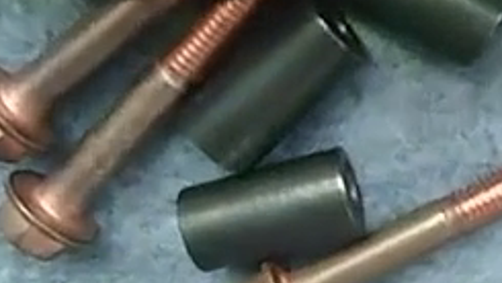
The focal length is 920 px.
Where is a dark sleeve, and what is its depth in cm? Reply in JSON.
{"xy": [273, 210], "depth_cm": 17.7}
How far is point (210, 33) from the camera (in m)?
0.172
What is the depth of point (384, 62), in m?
0.181
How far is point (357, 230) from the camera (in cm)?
18.1
